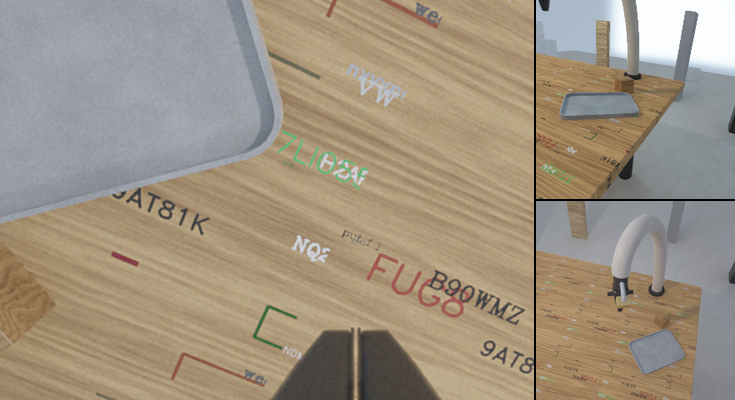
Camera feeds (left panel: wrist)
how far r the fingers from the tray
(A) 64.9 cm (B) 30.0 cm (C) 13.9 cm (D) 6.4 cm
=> (B)
